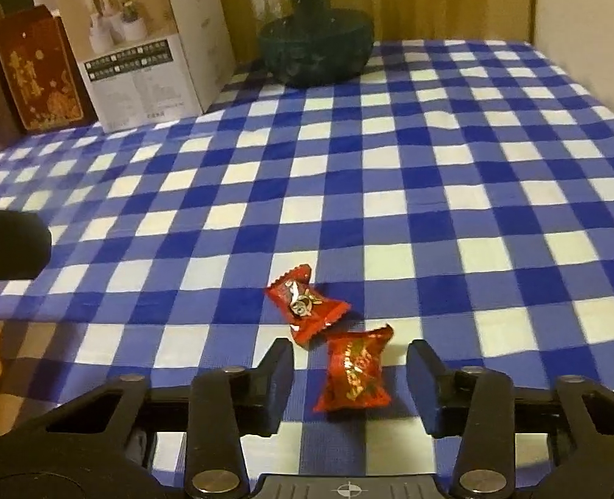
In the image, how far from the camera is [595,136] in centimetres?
31.8

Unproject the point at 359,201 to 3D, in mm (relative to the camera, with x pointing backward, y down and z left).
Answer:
(-301, -32, -35)

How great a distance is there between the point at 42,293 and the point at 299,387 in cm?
20.5

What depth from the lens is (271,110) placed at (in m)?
0.427

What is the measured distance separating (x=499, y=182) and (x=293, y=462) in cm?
22.6

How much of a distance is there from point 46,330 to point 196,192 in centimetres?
15.4

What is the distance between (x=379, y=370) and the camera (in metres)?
0.189

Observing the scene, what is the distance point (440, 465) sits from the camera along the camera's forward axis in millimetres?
162

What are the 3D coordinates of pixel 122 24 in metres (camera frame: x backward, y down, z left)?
(-0.391, -0.222, 0.190)

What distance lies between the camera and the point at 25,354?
245 millimetres

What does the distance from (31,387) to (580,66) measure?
565 mm

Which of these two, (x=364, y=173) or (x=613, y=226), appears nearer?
(x=613, y=226)

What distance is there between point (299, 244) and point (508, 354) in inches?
5.48

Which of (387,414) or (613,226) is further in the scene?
(613,226)

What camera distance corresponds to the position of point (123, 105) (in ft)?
1.494

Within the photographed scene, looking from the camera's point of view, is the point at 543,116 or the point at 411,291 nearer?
the point at 411,291

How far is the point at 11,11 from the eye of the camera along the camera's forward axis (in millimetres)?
714

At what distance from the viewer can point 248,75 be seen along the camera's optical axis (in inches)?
20.62

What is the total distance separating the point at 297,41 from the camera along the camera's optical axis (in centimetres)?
42.3

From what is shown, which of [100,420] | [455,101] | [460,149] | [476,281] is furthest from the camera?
[455,101]

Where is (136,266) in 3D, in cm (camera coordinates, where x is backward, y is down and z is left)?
(-29.0, 1.2, 11.4)

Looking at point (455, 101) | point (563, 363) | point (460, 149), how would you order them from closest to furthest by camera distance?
point (563, 363) < point (460, 149) < point (455, 101)
